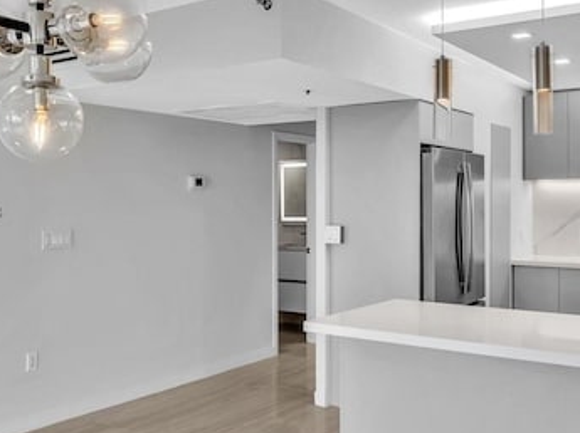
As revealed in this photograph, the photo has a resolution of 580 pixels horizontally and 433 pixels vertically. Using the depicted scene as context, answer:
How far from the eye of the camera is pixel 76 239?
4.84m

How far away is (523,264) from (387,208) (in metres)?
1.85

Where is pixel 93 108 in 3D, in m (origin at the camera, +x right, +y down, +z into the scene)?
(-1.35, -0.75, 4.89)

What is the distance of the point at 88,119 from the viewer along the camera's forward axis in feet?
16.0

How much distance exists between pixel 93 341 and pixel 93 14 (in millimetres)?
3874

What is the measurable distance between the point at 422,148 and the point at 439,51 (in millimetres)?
690

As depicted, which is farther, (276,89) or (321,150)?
(321,150)

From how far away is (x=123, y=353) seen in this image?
203 inches

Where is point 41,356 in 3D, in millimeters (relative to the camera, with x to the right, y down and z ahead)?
(-1611, 911, 4634)

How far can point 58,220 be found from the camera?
473cm

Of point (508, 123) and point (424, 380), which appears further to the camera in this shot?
point (508, 123)

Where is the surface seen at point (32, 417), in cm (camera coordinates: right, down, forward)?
(-165, 129, 459)

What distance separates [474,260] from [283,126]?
2385 millimetres

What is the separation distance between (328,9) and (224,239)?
2747 millimetres

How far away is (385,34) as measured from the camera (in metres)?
4.17

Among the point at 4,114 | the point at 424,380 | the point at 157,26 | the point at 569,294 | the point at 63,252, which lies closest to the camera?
the point at 4,114

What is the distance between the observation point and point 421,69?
457 centimetres

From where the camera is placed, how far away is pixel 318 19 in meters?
3.56

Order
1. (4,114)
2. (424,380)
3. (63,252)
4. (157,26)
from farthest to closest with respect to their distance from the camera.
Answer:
(63,252) → (157,26) → (424,380) → (4,114)

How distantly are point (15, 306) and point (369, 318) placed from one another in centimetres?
254

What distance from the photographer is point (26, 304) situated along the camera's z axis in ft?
14.9

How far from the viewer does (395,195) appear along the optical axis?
15.2 ft

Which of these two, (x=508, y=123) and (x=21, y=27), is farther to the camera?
(x=508, y=123)
